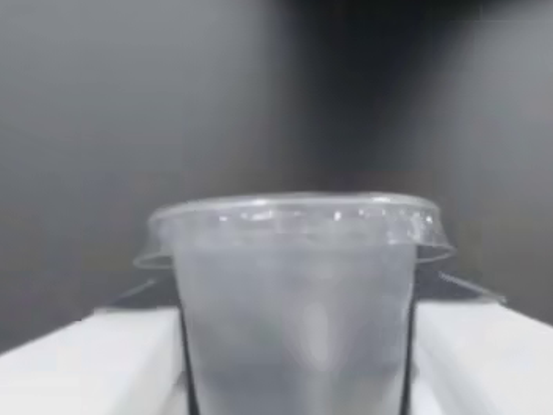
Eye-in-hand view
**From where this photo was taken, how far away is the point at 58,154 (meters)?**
0.296 m

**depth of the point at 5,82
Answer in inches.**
12.7 in

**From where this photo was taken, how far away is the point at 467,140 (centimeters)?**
31.9 cm

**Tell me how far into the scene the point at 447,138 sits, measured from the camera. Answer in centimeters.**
31.9 cm

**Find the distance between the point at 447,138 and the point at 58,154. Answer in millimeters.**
121 mm

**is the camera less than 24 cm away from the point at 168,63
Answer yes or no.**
no

